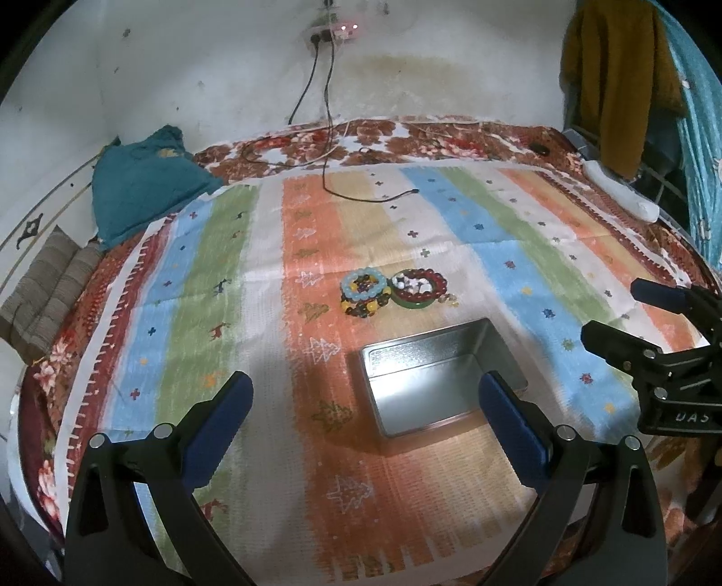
The point at x=244, y=292 — depth?
38.2 cm
Give the pixel coordinates of the striped cloth.
x=519, y=253
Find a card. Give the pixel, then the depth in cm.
card not visible
Distance of the point at x=208, y=121 relative to the teal pillow @ x=145, y=189?
42.5 cm
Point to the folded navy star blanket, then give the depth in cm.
not in frame
